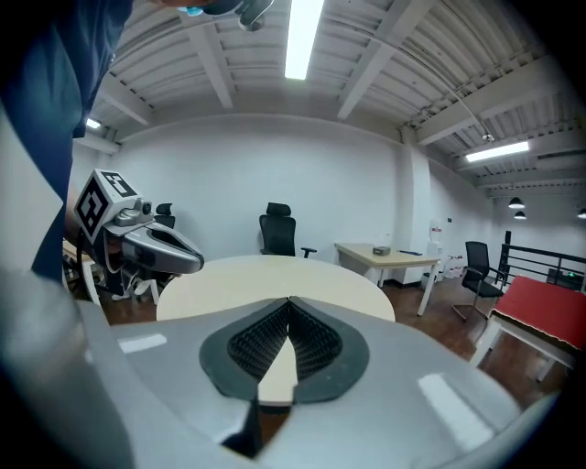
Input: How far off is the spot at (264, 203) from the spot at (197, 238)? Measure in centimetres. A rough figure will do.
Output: 105 centimetres
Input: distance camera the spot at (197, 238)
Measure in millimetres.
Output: 1685 millimetres
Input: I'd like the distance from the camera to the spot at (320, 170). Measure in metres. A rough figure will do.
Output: 1.71 metres
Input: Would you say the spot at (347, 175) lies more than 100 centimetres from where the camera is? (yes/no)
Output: yes
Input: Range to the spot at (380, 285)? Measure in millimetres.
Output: 1913 millimetres
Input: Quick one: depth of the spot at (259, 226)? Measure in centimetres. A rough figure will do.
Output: 174 centimetres
